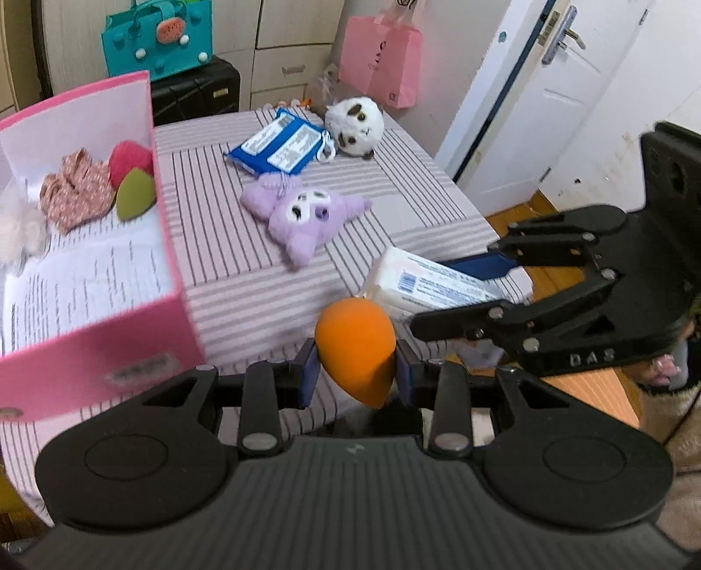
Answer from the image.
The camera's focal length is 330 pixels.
Does the orange sponge near <354, 335> need to move down or up in the image so that it reaches the purple plush?
A: up
B: down

A

On screen, relative to the orange sponge near <354, 335>, is the black suitcase near <208, 90> up or down?
A: up
B: down

A

Getting the black suitcase near <208, 90> to the orange sponge near <354, 335> means moving it which way on screen, right or left?
A: left
B: right

B

